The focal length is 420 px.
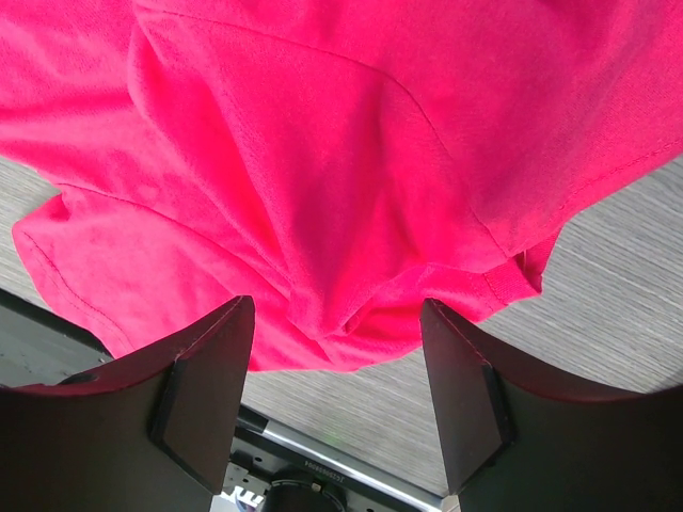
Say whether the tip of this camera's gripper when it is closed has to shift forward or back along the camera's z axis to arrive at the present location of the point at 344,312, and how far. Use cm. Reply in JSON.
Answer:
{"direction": "forward", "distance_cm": 3.4}

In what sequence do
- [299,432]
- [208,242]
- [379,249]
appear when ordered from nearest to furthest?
[379,249], [208,242], [299,432]

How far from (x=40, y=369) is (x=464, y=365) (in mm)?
376

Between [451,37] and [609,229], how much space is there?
0.368 ft

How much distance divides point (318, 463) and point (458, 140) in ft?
0.904

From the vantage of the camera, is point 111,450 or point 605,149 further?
point 605,149

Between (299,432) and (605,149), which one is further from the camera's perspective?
(299,432)

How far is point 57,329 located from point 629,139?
373 mm

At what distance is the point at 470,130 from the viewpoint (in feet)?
0.526

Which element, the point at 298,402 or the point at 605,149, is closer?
the point at 605,149

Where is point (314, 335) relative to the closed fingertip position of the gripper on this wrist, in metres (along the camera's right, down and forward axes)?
(-0.010, 0.019, 0.042)

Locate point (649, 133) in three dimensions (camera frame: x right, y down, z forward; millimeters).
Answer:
(111, -44, 149)

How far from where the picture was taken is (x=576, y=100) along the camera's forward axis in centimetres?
13.4

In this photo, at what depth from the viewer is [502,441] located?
7.3cm

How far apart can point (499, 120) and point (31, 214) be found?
24.9 cm

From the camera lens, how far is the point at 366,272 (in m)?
0.185

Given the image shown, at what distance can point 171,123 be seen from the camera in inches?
6.81

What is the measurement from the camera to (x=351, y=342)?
22.4 cm

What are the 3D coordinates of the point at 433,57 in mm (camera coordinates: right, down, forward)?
(33, -72, 150)

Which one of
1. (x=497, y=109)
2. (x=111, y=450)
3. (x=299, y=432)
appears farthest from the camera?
(x=299, y=432)

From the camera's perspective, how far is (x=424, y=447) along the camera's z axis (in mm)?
296

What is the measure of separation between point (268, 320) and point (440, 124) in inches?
5.62

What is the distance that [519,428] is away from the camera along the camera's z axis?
0.218 ft

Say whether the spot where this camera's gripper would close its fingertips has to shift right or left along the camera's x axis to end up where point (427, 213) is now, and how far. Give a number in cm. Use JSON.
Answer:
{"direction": "right", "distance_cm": 3.9}

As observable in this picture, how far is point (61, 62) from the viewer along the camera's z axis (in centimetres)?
19.3

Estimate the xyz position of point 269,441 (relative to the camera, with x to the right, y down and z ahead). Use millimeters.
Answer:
(-59, 148, 331)

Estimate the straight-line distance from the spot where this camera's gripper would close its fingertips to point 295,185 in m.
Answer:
0.052
